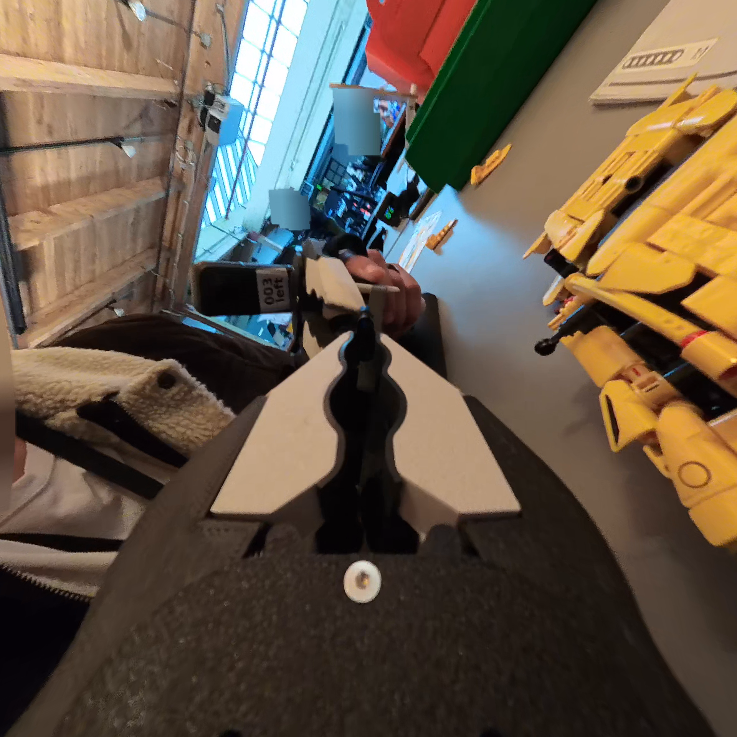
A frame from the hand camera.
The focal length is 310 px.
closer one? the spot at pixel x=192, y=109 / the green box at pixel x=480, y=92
the green box at pixel x=480, y=92
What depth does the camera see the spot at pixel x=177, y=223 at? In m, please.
4.88 metres
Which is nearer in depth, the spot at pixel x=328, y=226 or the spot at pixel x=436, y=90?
the spot at pixel x=436, y=90
